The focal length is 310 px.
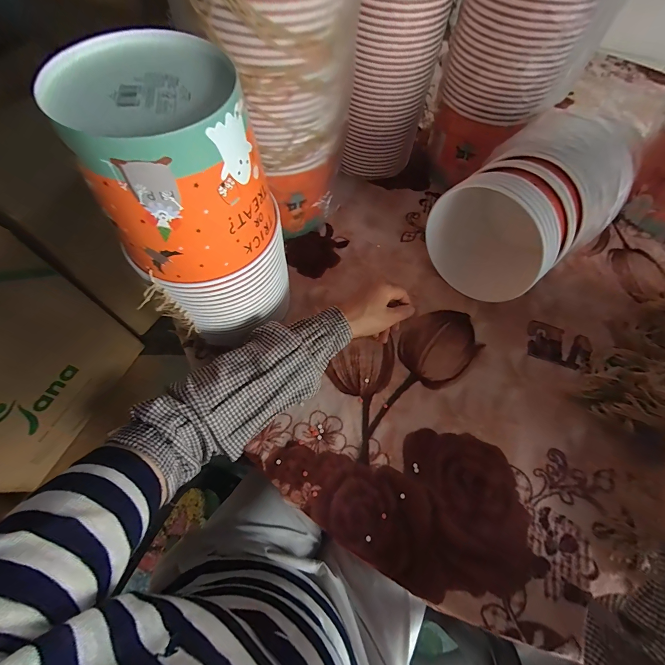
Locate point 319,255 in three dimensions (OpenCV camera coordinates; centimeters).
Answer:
(-2.1, -12.5, 50.7)

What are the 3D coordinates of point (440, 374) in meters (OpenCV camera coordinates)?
(0.145, 0.057, 0.421)

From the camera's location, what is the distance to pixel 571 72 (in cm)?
42.8

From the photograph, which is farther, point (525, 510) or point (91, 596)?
point (525, 510)

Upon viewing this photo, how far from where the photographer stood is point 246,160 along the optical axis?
248 mm

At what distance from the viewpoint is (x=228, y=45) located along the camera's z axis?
274 mm

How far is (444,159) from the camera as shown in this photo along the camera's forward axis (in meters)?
0.558

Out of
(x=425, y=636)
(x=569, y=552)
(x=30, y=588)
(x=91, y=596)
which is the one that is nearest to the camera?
(x=30, y=588)

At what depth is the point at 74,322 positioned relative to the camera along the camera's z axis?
91.0 centimetres

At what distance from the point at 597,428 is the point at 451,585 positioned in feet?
0.852

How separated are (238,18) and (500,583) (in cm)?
57.6

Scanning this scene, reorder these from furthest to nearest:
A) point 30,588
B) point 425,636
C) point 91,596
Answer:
point 425,636 → point 91,596 → point 30,588

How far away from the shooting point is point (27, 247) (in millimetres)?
714

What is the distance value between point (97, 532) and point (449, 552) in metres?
0.321

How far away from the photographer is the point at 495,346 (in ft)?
1.448

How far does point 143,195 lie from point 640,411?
548mm

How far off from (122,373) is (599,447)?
1335 mm

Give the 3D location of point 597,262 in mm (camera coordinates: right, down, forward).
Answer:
(441, -117, 518)

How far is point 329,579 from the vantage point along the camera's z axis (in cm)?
44.4

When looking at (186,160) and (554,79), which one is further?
(554,79)

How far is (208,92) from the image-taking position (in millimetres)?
231

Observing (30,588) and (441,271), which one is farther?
(441,271)

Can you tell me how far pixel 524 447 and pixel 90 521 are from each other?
43.9 centimetres
